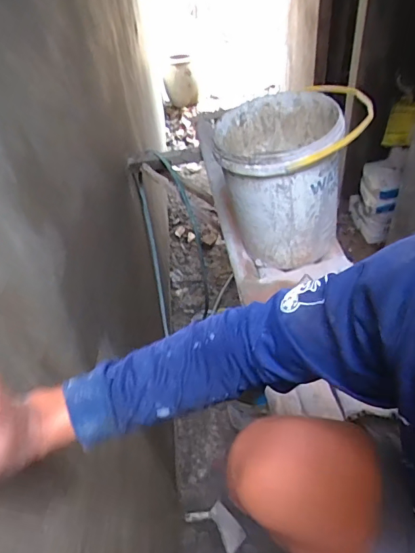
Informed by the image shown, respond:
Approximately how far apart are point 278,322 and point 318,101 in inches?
32.42

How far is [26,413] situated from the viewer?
0.400m

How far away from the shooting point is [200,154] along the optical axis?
1.766 metres

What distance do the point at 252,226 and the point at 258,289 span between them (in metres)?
0.175

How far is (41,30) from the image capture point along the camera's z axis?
907mm

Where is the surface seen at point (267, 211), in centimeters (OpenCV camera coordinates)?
(14.2, -15.3, 100.9)

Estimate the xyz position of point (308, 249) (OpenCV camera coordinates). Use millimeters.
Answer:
(266, -72, 1118)

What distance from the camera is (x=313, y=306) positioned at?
394 mm

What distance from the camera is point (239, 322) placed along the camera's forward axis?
45.8 cm

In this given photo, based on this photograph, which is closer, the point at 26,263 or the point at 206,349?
the point at 206,349

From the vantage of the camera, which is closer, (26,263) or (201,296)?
(26,263)

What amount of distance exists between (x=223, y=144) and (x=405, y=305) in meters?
0.878

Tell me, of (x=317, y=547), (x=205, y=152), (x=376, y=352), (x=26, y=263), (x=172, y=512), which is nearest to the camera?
(x=376, y=352)

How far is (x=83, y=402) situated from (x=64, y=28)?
100.0 cm

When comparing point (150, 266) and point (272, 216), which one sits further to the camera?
point (150, 266)

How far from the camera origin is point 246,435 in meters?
0.438

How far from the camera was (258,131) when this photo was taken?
1.138 meters

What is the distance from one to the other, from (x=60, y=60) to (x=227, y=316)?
860mm

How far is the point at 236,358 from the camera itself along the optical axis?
17.68 inches

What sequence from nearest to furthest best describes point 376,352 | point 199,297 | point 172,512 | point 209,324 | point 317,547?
point 376,352 < point 317,547 < point 209,324 < point 172,512 < point 199,297

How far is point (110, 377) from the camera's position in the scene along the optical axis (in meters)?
0.436

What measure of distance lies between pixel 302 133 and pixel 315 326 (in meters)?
0.900

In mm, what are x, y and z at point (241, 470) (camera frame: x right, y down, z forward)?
(32, 186, 408)
